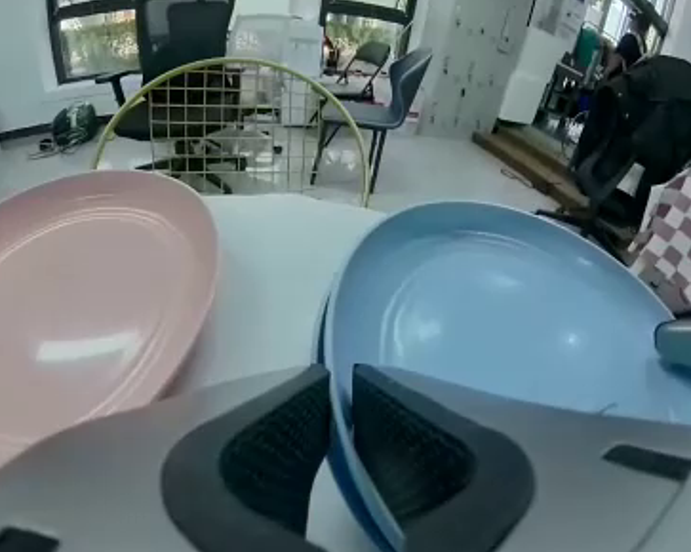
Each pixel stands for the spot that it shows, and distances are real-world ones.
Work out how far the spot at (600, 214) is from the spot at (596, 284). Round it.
As the crow flies, the spot at (600, 214) to the spot at (596, 284) is 62 in.
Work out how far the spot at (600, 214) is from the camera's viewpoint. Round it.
The estimated depth of the spot at (600, 214) from the camera is 47 in.
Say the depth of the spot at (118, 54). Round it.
In camera coordinates, the spot at (118, 54) has a depth of 66 in.
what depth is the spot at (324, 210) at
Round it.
The distance between the lens and the spot at (324, 210) is 10 in.
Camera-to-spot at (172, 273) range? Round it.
In this image, the depth of the spot at (172, 273) is roughly 7 in.
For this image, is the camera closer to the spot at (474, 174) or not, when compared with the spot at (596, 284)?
No.
